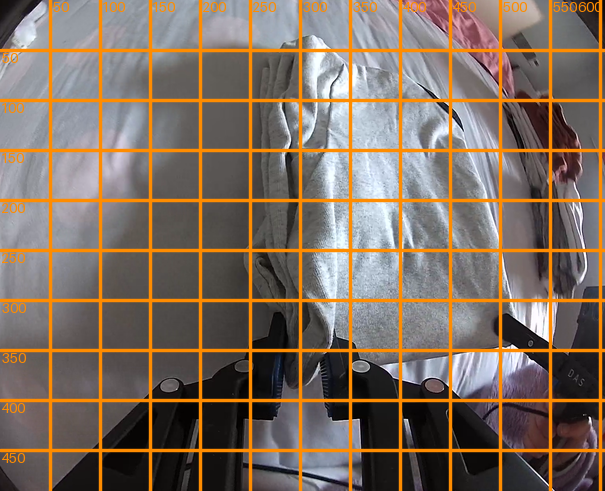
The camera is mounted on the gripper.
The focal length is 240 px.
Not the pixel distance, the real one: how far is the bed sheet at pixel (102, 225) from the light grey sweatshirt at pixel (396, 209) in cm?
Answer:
That's roughly 21.1 cm.
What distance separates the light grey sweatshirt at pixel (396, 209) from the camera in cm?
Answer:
Its depth is about 17.1 cm.
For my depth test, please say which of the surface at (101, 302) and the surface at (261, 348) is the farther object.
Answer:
I'd go with the surface at (101, 302).
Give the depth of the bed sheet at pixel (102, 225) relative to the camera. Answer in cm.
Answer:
Maybe 12.5 cm.
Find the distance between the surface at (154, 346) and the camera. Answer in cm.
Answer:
12.9 cm or so.
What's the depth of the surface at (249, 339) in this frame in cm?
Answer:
About 15.2 cm from the camera.
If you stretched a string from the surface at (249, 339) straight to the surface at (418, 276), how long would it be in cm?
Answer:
It comes to 12.9 cm.
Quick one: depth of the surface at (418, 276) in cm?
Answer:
16.6 cm.
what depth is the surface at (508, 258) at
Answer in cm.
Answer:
Depth: 30.1 cm.
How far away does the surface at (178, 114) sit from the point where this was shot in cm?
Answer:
Depth: 15.3 cm.
